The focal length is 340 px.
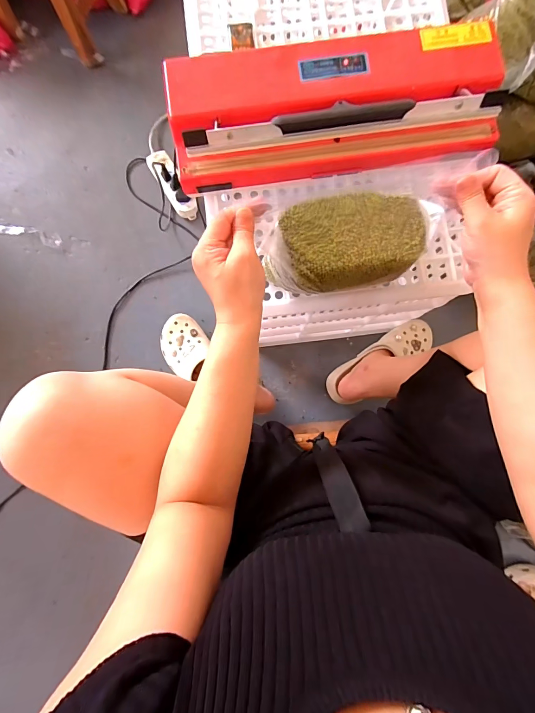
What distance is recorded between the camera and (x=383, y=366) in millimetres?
644

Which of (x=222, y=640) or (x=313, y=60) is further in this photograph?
(x=313, y=60)

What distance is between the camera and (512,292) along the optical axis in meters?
0.326

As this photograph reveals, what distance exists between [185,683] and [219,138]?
0.505 m

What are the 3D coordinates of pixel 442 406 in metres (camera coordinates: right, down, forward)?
(0.243, 0.070, 0.471)

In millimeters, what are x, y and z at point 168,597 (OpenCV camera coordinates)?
(-71, 172, 243)

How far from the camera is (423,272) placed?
19.61 inches

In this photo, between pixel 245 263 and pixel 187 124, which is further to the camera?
pixel 187 124

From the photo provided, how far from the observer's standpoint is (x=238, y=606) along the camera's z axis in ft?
0.717

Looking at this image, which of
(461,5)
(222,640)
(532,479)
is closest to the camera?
(222,640)

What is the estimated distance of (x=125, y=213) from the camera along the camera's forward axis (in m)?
0.826

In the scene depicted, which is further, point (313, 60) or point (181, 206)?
point (181, 206)

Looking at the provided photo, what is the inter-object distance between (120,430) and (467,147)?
0.583 metres

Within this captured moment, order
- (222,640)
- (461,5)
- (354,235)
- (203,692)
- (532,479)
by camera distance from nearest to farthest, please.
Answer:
(203,692), (222,640), (532,479), (354,235), (461,5)

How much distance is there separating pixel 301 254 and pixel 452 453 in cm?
32.3

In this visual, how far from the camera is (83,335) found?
83.0 centimetres

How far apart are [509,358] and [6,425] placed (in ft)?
1.644

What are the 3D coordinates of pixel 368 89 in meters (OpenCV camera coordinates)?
(0.128, -0.338, 0.429)

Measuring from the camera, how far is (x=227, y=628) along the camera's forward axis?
205mm

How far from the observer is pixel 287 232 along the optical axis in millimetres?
401

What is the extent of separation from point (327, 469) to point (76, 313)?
73.2 centimetres

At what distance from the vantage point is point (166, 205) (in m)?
0.829

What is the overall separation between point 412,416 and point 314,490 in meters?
0.204
